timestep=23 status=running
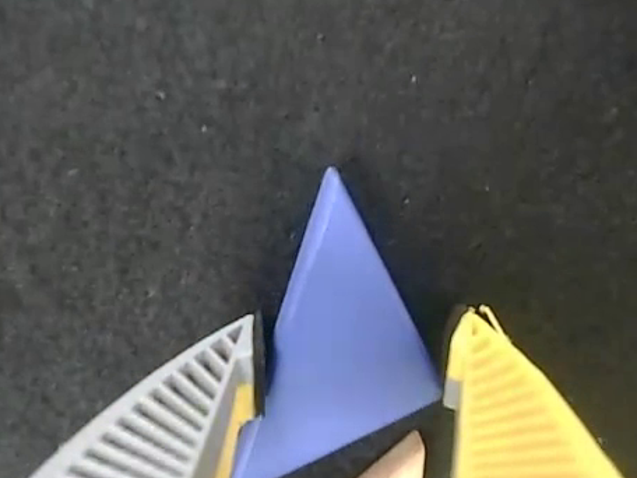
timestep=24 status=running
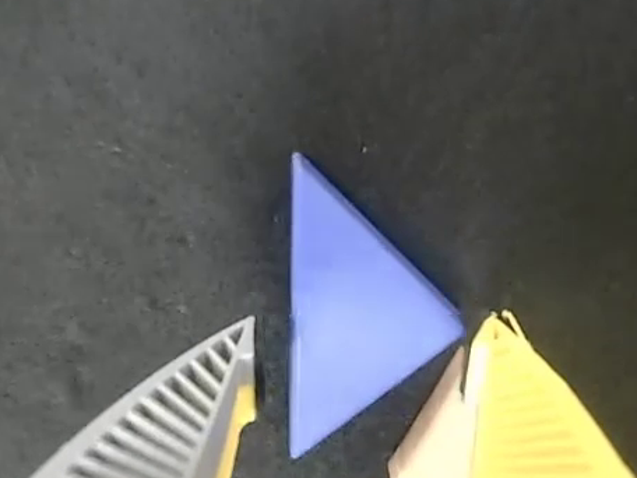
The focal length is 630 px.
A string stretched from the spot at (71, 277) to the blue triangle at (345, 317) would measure 53 mm.
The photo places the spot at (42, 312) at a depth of 123 mm.
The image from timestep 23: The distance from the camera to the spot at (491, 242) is 109 mm.
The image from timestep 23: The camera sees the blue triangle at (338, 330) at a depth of 111 mm.
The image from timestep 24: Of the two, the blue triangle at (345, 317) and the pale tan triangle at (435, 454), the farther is the pale tan triangle.
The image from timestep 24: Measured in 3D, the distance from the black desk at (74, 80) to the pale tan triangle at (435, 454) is 102 mm.
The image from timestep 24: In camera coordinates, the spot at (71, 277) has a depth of 120 mm.
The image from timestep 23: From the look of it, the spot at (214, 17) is 96 mm from the camera.
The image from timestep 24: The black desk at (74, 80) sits 105 mm from the camera.
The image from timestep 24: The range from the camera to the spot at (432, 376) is 132 mm.
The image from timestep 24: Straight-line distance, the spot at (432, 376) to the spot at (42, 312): 79 mm.
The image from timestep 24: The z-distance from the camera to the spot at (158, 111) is 107 mm.
